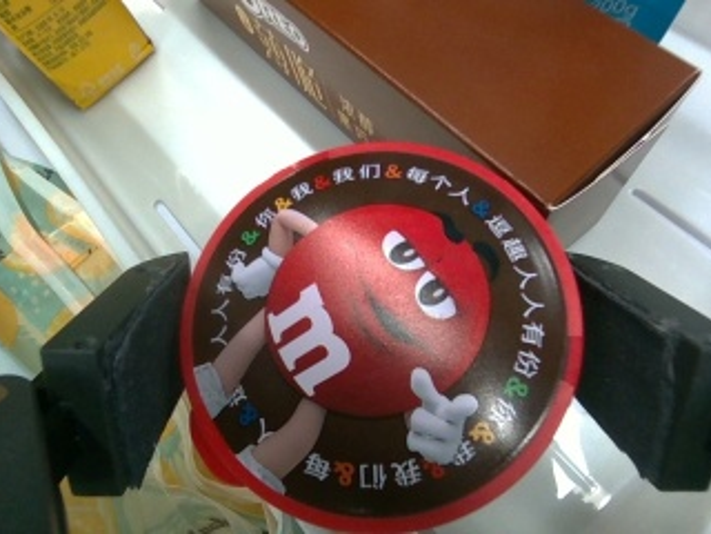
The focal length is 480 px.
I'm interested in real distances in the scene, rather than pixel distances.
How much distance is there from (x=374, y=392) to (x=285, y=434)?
1.3cm

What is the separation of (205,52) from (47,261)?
0.371 feet

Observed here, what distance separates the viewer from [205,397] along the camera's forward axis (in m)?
0.07

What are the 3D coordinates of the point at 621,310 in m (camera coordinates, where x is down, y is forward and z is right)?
(0.007, 0.074, 0.040)

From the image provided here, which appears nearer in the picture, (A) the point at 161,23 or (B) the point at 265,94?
(B) the point at 265,94

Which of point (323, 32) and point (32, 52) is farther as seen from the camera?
point (32, 52)

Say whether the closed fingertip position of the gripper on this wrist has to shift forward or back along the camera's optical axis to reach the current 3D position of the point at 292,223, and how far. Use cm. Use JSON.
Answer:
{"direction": "back", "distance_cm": 3.9}

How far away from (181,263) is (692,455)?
0.08m

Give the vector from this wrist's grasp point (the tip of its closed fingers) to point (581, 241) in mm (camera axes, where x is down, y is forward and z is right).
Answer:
(-14, 40, 65)

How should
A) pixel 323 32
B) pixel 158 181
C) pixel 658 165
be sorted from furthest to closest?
1. pixel 158 181
2. pixel 658 165
3. pixel 323 32

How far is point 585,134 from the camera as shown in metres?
0.10

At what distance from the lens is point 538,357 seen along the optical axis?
0.06 meters

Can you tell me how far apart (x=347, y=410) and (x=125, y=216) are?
0.15 metres

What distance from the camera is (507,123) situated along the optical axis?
0.354 feet

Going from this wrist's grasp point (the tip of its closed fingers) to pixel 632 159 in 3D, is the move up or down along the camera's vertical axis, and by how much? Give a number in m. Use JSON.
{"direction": "up", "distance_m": 0.031}

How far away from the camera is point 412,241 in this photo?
2.77 inches

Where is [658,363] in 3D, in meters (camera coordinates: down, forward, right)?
(0.013, 0.067, 0.042)

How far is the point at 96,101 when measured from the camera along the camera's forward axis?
0.20 meters

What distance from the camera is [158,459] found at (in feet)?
0.40

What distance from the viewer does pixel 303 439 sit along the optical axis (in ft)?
0.21

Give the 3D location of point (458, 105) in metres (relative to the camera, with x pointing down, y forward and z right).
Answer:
(-0.037, 0.112, 0.024)

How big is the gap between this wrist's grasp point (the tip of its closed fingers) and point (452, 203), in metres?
0.04

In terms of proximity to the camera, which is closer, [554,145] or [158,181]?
[554,145]

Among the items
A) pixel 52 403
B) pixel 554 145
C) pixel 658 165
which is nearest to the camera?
pixel 52 403

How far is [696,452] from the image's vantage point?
6.6 cm

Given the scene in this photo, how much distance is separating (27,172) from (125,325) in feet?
0.48

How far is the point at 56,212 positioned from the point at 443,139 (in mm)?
130
